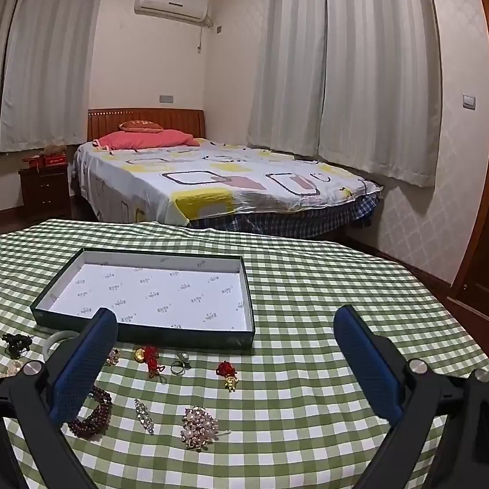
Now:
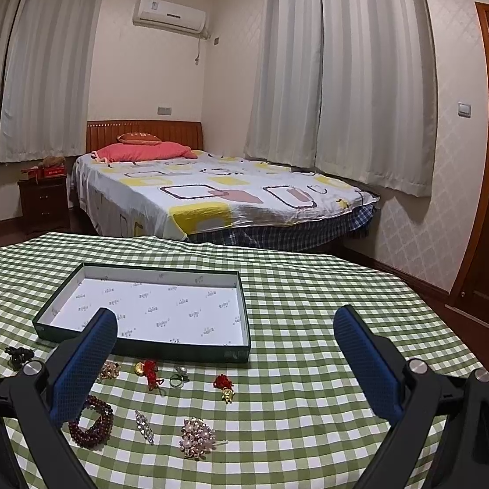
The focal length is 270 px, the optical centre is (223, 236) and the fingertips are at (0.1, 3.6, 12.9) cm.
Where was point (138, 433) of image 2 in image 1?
[138, 423]
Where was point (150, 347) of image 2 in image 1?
[151, 332]
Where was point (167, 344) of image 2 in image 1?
[168, 329]
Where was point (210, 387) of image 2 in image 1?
[213, 374]
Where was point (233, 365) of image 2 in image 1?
[237, 352]
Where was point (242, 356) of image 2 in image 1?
[246, 342]
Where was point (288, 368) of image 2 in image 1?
[293, 355]
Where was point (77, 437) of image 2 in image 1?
[74, 427]
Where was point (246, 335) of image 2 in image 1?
[250, 320]
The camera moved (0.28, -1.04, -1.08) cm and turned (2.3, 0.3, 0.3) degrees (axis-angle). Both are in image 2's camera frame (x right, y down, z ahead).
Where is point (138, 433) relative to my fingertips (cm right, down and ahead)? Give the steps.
In image 1: (138, 423)
Lens distortion: too large to triangulate
Depth by eye ≈ 22.4 cm
Right of the camera ≈ -9.2 cm
Down from the camera ≈ 21.5 cm
Offset = (right, down, depth) - fingertips = (-9.2, 21.5, 22.4) - (0.1, 3.6, 12.9) = (-9.3, 17.9, 9.5) cm
Between the fingers? no
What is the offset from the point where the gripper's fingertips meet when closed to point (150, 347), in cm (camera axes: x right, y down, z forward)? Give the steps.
In image 1: (151, 332)
Lens distortion: too large to triangulate
Depth by eye ≈ 32.7 cm
Right of the camera ≈ -9.7 cm
Down from the camera ≈ 14.7 cm
Offset = (right, down, depth) - fingertips = (-9.7, 14.7, 32.7) - (0.1, 3.6, 12.9) = (-9.8, 11.1, 19.8) cm
Between the fingers? no
